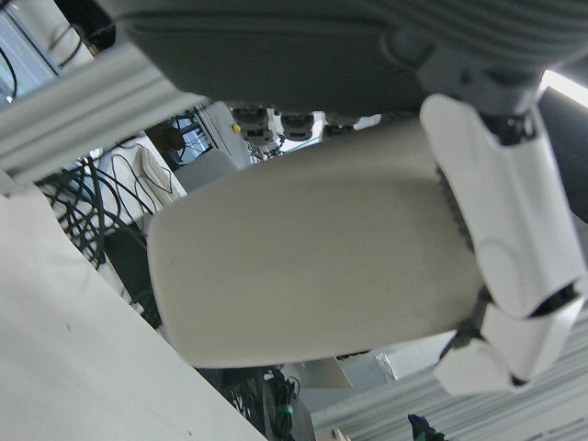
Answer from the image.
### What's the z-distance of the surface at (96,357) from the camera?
43 centimeters or so.

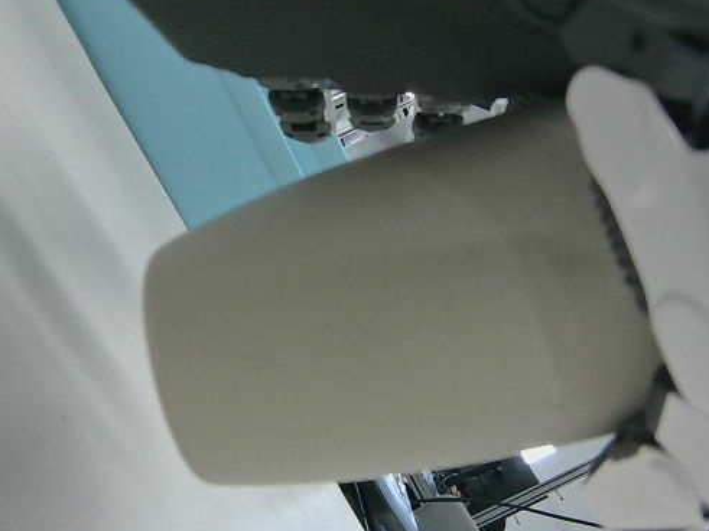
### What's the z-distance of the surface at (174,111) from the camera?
44 centimeters or so.

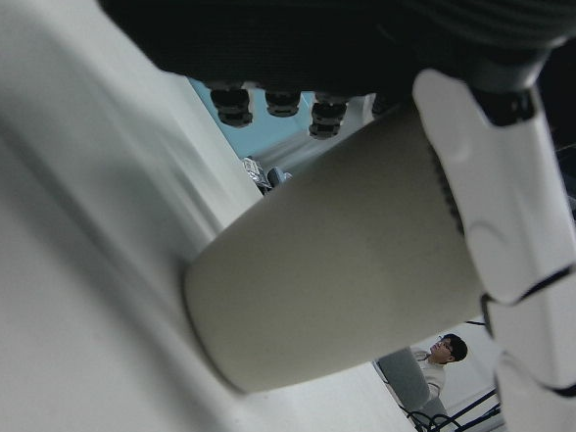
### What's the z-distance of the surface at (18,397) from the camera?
7 centimeters or so.

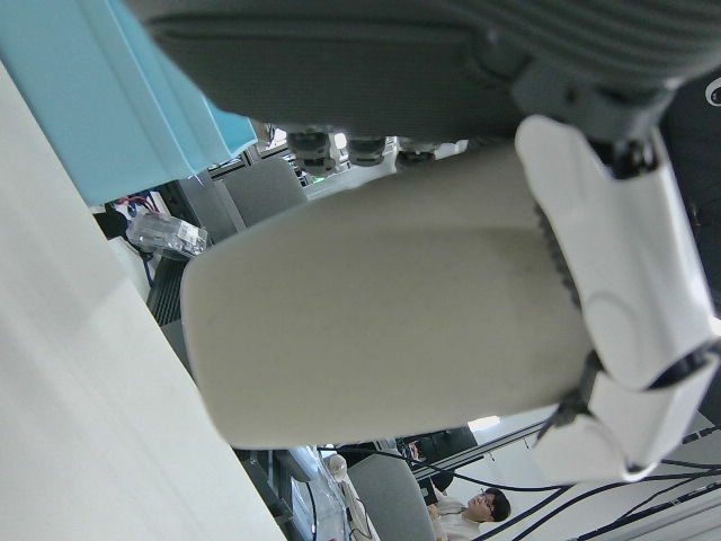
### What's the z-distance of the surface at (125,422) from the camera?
35 centimeters or so.

